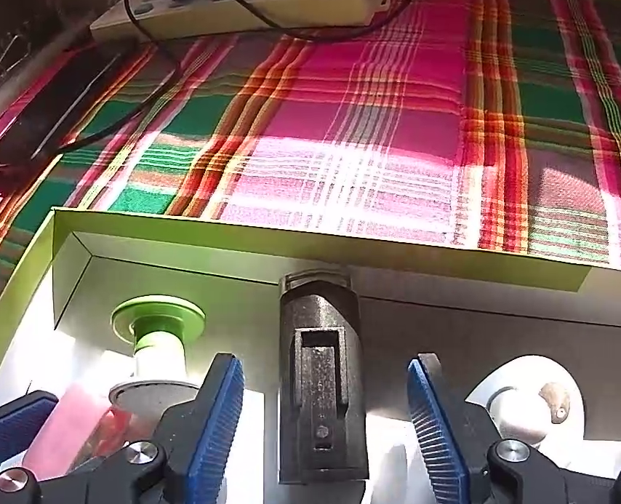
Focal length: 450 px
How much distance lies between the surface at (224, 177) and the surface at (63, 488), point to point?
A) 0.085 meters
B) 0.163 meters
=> B
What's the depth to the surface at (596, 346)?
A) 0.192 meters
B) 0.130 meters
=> B
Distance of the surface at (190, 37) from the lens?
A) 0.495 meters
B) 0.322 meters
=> B
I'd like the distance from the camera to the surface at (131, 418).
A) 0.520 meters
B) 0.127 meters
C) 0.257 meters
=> B
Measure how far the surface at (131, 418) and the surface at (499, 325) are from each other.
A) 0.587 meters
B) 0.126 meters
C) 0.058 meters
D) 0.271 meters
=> B
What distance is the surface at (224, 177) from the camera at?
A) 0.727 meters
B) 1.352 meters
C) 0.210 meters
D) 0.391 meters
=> C
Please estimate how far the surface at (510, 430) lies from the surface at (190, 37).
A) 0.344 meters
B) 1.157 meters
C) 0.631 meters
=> A
